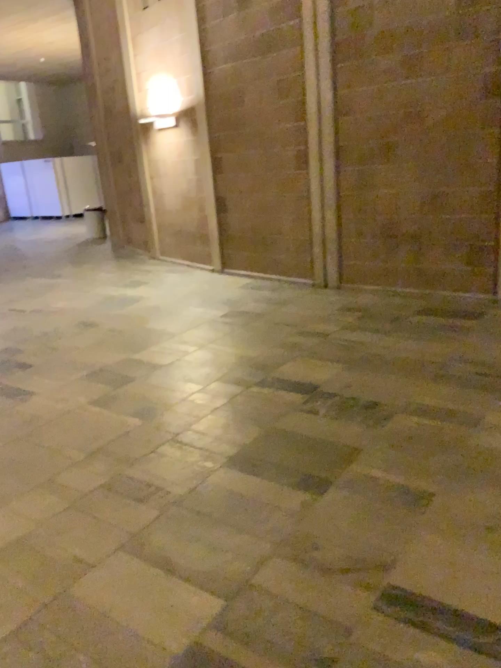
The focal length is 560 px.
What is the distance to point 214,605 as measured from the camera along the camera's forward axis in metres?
2.01

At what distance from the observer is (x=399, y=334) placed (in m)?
4.57

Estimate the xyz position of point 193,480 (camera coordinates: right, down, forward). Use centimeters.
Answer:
(-28, 77, 281)

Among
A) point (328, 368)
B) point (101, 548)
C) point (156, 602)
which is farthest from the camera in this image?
point (328, 368)

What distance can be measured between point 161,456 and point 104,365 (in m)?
1.63

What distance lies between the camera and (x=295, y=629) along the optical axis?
1880 mm

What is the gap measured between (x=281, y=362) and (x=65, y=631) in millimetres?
2557

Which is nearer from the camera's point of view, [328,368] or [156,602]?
[156,602]

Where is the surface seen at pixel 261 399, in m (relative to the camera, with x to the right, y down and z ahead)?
(0.08, 0.47, 3.63)

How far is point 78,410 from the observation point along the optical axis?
3707mm

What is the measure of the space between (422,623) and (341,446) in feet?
3.91

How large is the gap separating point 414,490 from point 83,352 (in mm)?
3194

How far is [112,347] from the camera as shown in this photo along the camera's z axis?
192 inches

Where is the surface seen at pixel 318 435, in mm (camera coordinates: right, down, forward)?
(387, 612, 3117)

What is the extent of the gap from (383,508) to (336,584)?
1.64ft

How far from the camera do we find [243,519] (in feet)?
8.11

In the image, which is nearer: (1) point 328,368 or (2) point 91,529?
(2) point 91,529

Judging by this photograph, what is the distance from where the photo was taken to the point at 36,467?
3.06 meters

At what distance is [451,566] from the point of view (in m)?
2.08

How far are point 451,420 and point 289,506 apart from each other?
117 cm

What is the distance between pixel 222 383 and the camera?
12.9 feet

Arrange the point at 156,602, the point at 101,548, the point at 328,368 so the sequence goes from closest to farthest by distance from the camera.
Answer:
the point at 156,602, the point at 101,548, the point at 328,368
